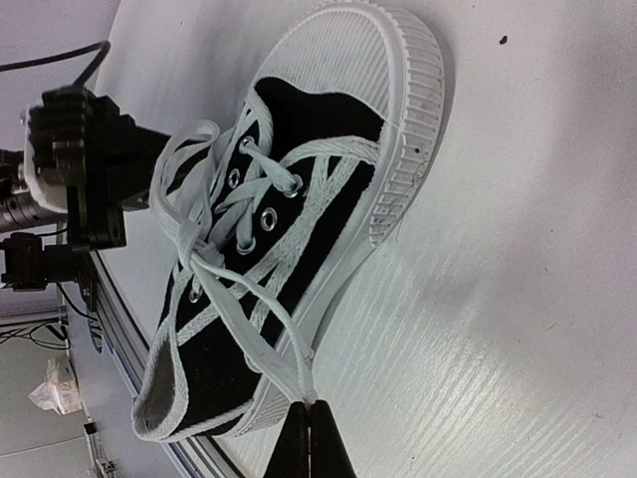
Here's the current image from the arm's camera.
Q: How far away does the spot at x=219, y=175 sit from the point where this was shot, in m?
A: Approx. 0.155 m
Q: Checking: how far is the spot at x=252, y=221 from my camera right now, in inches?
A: Approx. 5.1 in
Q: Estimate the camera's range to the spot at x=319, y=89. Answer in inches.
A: Approx. 4.7 in
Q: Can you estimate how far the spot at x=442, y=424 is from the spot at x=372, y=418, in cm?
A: Approx. 3.8 cm
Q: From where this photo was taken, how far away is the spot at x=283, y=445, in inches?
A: Approx. 2.7 in
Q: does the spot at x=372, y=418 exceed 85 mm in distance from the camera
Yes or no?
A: Yes
